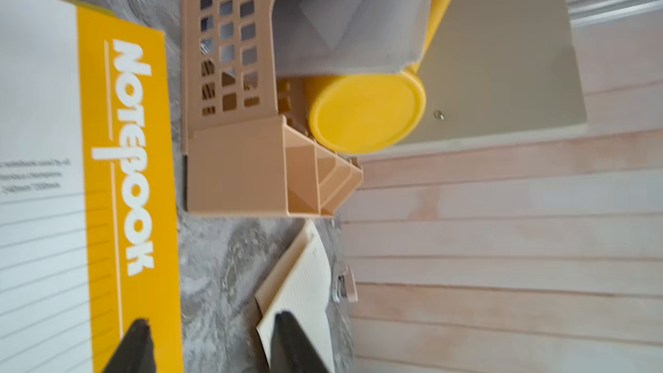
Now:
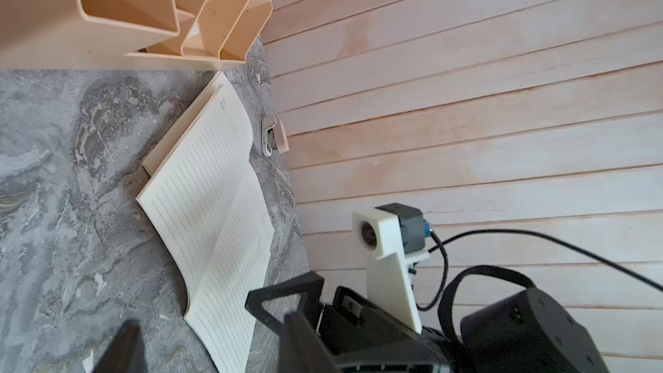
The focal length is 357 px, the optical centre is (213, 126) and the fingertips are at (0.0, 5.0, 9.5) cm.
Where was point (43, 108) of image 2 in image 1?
[211, 245]
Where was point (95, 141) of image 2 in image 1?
[233, 273]
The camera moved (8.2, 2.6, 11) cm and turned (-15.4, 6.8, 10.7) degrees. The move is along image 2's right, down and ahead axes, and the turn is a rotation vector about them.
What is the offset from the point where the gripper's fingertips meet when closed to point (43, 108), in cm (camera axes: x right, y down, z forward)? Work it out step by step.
In image 1: (211, 245)
Lens distortion: small
Without the rotation = (211, 245) rotated by (15.4, -6.8, -10.7) degrees = (182, 148)
Shift in x = 182 − 43 = 139 px
Pixels from centre = 182 − 213 = -31 px
Depth = (focal length × move right − pixels from centre × move ahead) ÷ shift = (357 × 8.2 − (-31) × 11) ÷ 139 = (2927.4 − (-341)) ÷ 139 = 3268.4 ÷ 139 = 23.5 cm
Right of the camera = (x − centre x) × depth ÷ focal length = (43 − 213) × 23.5 ÷ 357 = -11.2 cm
Down from the camera = (y − centre y) × depth ÷ focal length = (108 − 126) × 23.5 ÷ 357 = -1.2 cm
Offset = (right, down, depth) − fingertips = (-11.2, -1.2, 23.5) − (0.0, 5.0, 9.5) = (-11.2, -6.2, 14.0) cm
Between the fingers? no
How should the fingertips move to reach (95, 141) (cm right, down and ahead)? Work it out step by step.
In image 1: (233, 273)
Lens distortion: small
Without the rotation = (233, 273) rotated by (15.4, -6.8, -10.7) degrees = (207, 168)
Shift in x = 207 − 95 = 112 px
Pixels from centre = 207 − 213 = -6 px
Depth = (focal length × move right − pixels from centre × move ahead) ÷ shift = (357 × 8.2 − (-6) × 11) ÷ 112 = (2927.4 − (-66)) ÷ 112 = 2993.4 ÷ 112 = 26.7 cm
Right of the camera = (x − centre x) × depth ÷ focal length = (95 − 213) × 26.7 ÷ 357 = -8.8 cm
Down from the camera = (y − centre y) × depth ÷ focal length = (141 − 126) × 26.7 ÷ 357 = 1.1 cm
Offset = (right, down, depth) − fingertips = (-8.8, 1.1, 26.7) − (0.0, 5.0, 9.5) = (-8.8, -3.9, 17.2) cm
Between the fingers? no
